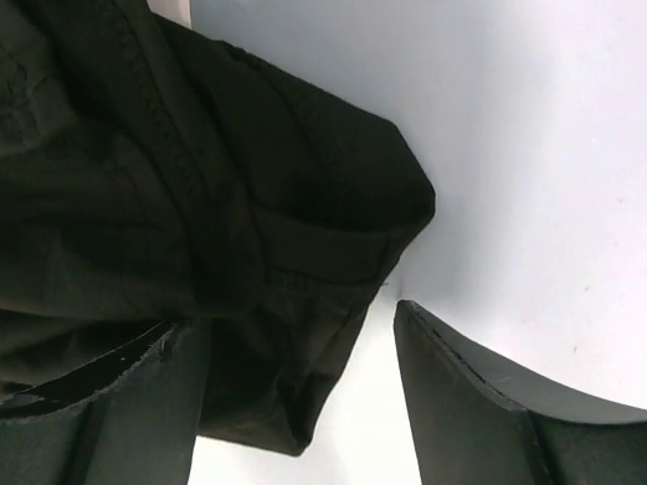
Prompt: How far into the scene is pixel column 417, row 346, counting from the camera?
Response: Approximately 0.121 metres.

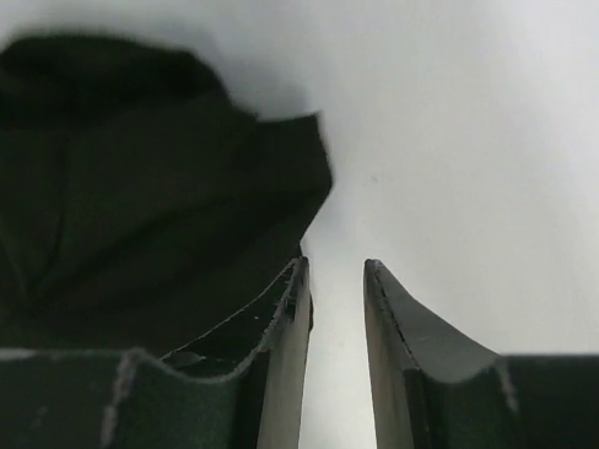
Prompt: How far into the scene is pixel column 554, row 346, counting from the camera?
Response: Approximately 0.227 metres.

